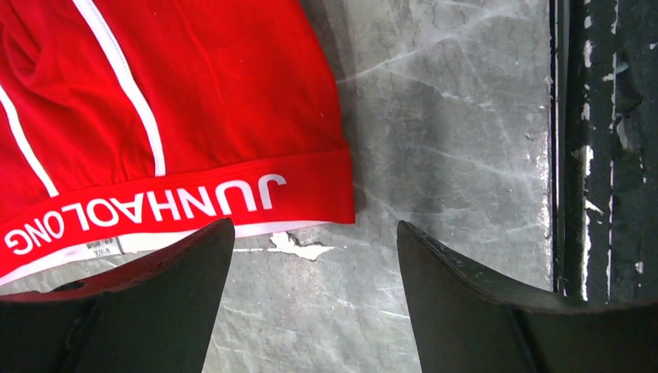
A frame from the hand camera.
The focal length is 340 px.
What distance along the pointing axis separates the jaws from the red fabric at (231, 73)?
Along the gripper's pointing direction, the red fabric at (231, 73) lies ahead of the fingertips by 0.067 m.

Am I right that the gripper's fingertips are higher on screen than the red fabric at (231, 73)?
No.

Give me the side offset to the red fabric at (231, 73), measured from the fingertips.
I need to move sideways to line up with the red fabric at (231, 73), and the move is 0.042 m left.

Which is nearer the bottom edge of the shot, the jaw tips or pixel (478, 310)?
Pixel (478, 310) is nearer the bottom of the shot than the jaw tips.

